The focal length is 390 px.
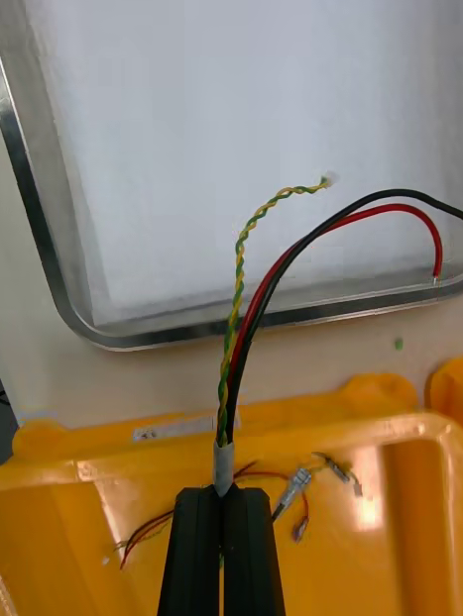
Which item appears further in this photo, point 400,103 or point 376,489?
point 376,489

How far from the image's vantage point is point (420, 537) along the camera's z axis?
25.7cm

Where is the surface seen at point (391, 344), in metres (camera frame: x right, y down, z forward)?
(0.105, 0.024, 0.259)

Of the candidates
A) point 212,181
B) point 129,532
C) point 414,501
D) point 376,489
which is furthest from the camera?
point 129,532

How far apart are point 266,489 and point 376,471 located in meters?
0.081

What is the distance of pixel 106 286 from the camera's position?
0.251 m

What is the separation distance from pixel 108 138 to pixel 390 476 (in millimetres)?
295

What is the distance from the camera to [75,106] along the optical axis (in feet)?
0.741

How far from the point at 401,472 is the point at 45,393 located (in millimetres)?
261

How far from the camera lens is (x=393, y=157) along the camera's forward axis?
22.2 centimetres

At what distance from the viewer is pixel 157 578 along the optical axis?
320 millimetres

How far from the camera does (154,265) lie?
0.245m

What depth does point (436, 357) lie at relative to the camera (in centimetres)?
26.0

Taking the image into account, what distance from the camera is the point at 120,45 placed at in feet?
0.710

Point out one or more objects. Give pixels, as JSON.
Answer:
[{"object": "cable", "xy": [238, 291]}]

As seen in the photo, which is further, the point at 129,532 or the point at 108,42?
the point at 129,532

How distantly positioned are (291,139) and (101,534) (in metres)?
0.326

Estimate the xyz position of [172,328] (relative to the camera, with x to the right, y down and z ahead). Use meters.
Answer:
(-0.035, 0.012, 0.230)
